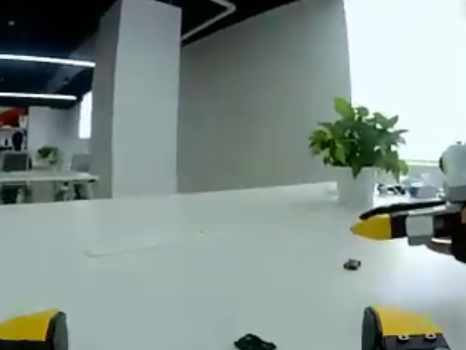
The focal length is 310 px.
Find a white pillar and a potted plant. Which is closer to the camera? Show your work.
White pillar: at (134, 137), depth ≈ 302.8 cm
Potted plant: at (359, 141), depth ≈ 95.4 cm
Compare the depths: 95.4 < 302.8
Closer to the camera: potted plant
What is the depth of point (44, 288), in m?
0.313
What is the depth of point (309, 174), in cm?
263.8
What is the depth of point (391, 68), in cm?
215.0
